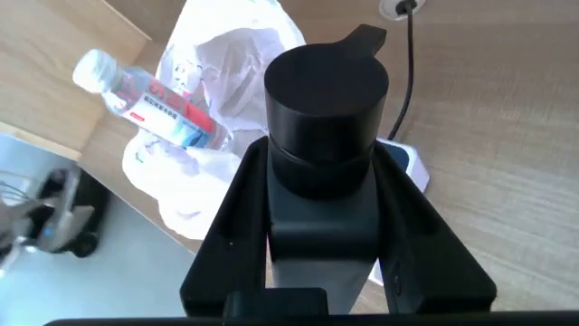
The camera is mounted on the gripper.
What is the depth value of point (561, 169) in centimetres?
21.5 cm.
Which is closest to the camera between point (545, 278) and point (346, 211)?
The closer one is point (346, 211).
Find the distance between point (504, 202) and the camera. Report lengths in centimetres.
Roughly 22.8 cm.
